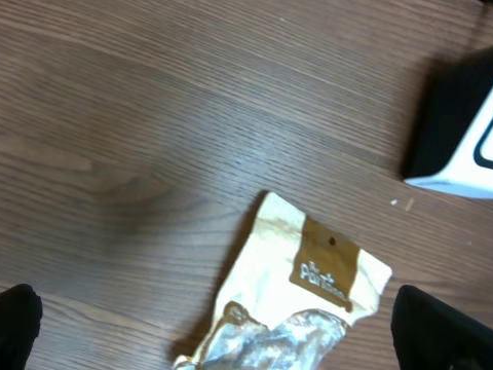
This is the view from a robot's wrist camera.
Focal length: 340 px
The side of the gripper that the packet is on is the right.
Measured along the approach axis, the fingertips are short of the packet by 14.8 cm.
